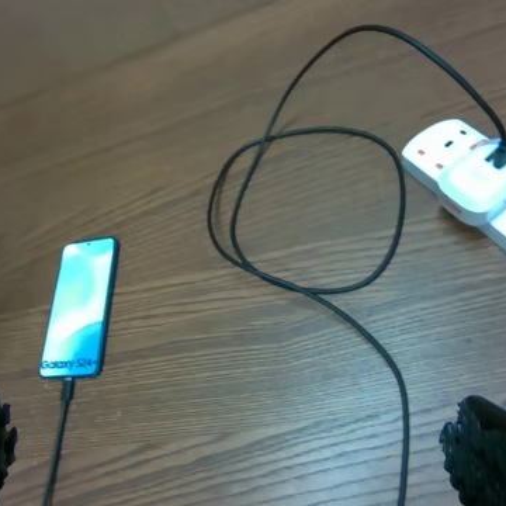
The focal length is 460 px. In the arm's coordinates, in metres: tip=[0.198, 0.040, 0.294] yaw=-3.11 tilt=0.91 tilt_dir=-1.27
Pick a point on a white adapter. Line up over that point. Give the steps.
White adapter: at (491, 176)
Spot straight below the gripper: (359, 451)
Gap right in the picture ≈ 0.125 m
Gap up in the picture ≈ 0.195 m
Picture right, in the arm's axes = (cos(yaw), sin(yaw)) = (cos(-3.11), sin(-3.11)) = (-1.000, -0.032)
Picture up, in the arm's axes = (-sin(yaw), cos(yaw)) = (0.032, -1.000)
Move = gap right * picture right + gap up * picture up = 0.125 * (-1.000, -0.032) + 0.195 * (0.032, -1.000) = (-0.119, -0.199) m
Target = tip + move = (0.198, 0.040) + (-0.119, -0.199) = (0.079, -0.159) m
Length of the move = sqrt((-0.119)^2 + (-0.199)^2) = 0.232 m
Lined up to begin with (within 0.02 m)? 0.232 >= 0.02, so no
